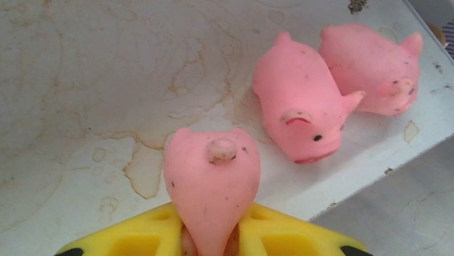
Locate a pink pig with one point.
x=212, y=186
